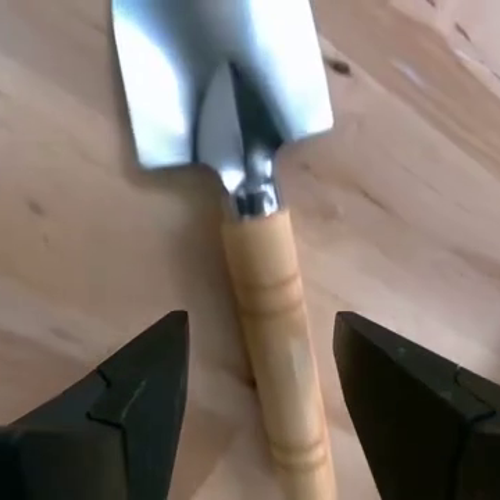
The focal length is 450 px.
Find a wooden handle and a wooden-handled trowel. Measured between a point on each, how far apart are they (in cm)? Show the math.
Wooden handle: at (260, 242), depth ≈ 11.9 cm
Wooden-handled trowel: at (220, 56), depth ≈ 10.8 cm
Difference in the image plane ≈ 4.6 cm
Depth difference = 11.9 - 10.8 = 1.1 cm
Distance = √(difference in the image plane² + depth difference²) = √(4.6² + 1.1²) = 4.7 cm
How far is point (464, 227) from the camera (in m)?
0.14
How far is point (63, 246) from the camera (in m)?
0.11
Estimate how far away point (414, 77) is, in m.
0.12
